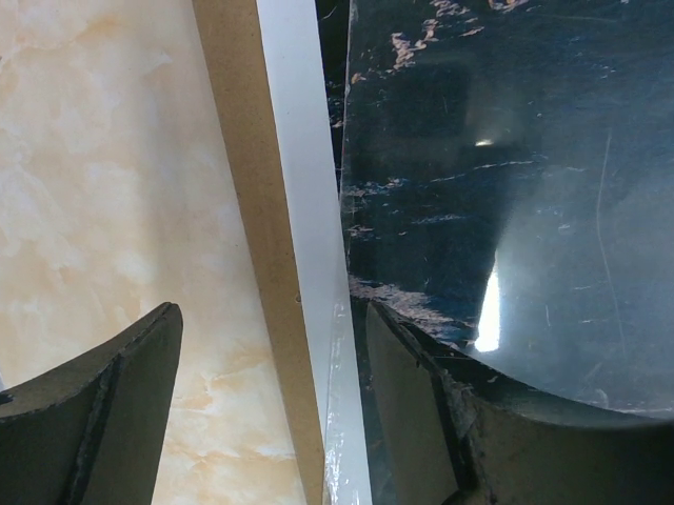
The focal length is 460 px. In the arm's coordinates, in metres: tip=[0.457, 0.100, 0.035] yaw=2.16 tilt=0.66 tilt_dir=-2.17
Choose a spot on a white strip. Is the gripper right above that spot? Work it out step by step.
White strip: pixel (298, 157)
Spot straight below the gripper: (284, 297)
Gap right in the image ~ 0.005 m
Gap up in the image ~ 0.049 m
Image right, in the arm's axes = (cos(yaw), sin(yaw)) = (cos(2.16), sin(2.16)) = (-0.556, 0.831)
Image up, in the arm's axes = (-sin(yaw), cos(yaw)) = (-0.831, -0.556)
Move = gap right * image right + gap up * image up = 0.005 * (-0.556, 0.831) + 0.049 * (-0.831, -0.556) = (-0.043, -0.023) m
Goal = tip + move = (0.457, 0.100) + (-0.043, -0.023) = (0.414, 0.077) m
Length of the move = sqrt((-0.043)**2 + (-0.023)**2) = 0.049 m
Lined up (within 0.02 m)? 0.049 >= 0.02, so no
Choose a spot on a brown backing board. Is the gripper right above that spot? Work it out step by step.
Brown backing board: pixel (236, 157)
Spot straight below the gripper: (284, 297)
Gap right in the image ~ -0.017 m
Gap up in the image ~ 0.049 m
Image right, in the arm's axes = (cos(yaw), sin(yaw)) = (cos(2.16), sin(2.16)) = (-0.556, 0.831)
Image up, in the arm's axes = (-sin(yaw), cos(yaw)) = (-0.831, -0.556)
Move = gap right * image right + gap up * image up = -0.017 * (-0.556, 0.831) + 0.049 * (-0.831, -0.556) = (-0.031, -0.041) m
Goal = tip + move = (0.457, 0.100) + (-0.031, -0.041) = (0.426, 0.059) m
Length of the move = sqrt((-0.031)**2 + (-0.041)**2) = 0.051 m
Lined up (within 0.02 m)? 0.051 >= 0.02, so no
